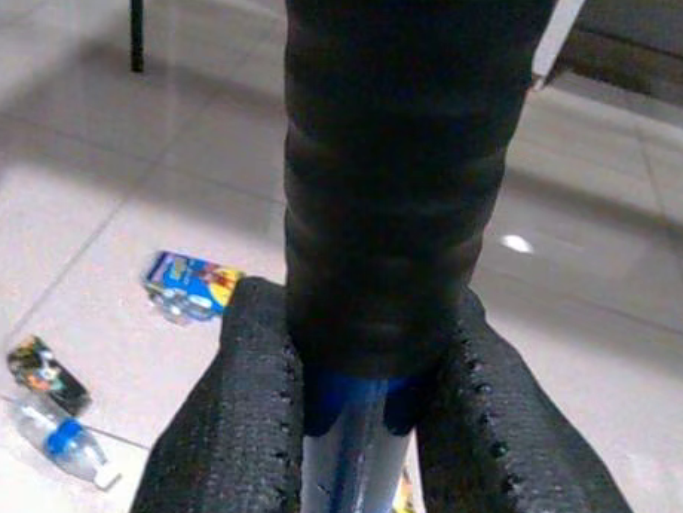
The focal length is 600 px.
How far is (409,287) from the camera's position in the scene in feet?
0.220

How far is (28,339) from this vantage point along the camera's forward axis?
0.838 m

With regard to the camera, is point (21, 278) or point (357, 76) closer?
point (357, 76)

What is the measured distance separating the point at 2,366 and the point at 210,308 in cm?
29.3

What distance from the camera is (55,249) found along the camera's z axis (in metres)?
0.962

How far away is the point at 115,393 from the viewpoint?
807 millimetres

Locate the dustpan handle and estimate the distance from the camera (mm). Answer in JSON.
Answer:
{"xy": [400, 122], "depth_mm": 59}

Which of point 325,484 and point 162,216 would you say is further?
point 162,216

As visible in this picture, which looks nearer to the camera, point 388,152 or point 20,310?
point 388,152

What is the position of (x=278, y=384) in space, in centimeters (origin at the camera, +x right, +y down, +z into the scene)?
(-0.7, 1.4, 6.7)

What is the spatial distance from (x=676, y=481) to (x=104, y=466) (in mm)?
803

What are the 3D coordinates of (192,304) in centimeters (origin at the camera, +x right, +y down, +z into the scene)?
(-22.7, 7.2, 91.0)

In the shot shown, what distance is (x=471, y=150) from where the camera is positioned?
0.061 meters

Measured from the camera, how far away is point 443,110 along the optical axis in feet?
0.191

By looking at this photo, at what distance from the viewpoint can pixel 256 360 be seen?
2.76 inches

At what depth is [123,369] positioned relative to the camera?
0.835m

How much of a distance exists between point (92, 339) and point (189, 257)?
19.9 centimetres
